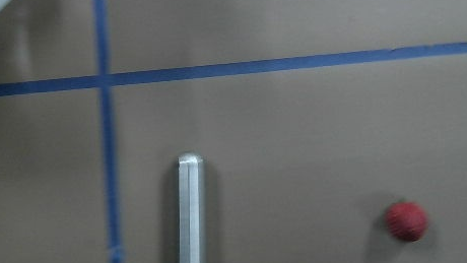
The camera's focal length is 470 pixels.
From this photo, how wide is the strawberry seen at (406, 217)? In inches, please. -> Width-wise, the strawberry seen at (406, 217) comes in at 1.2 inches.
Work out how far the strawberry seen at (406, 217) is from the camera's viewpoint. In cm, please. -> The camera sees the strawberry seen at (406, 217) at a depth of 34.9 centimetres.
